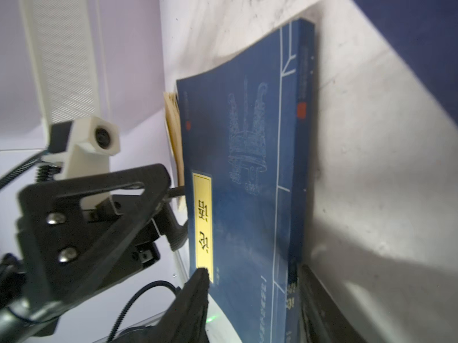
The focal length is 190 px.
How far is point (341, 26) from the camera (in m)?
0.071
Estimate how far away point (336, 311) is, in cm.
6.5
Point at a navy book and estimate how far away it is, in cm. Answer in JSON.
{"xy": [244, 104], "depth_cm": 10.9}
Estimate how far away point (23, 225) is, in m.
0.100
